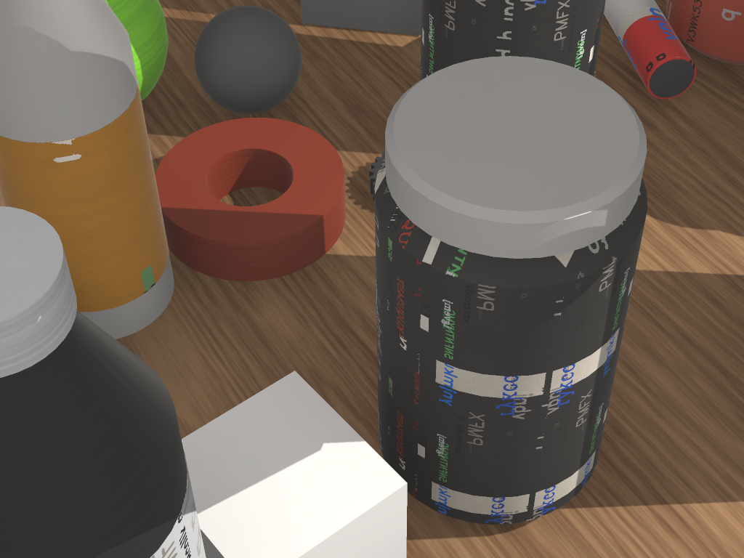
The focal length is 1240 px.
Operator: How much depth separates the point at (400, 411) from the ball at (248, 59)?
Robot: 129 millimeters
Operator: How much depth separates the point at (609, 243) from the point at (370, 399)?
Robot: 106 millimeters
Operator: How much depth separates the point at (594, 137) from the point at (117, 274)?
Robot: 105 millimeters
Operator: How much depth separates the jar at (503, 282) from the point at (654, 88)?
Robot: 213 millimeters
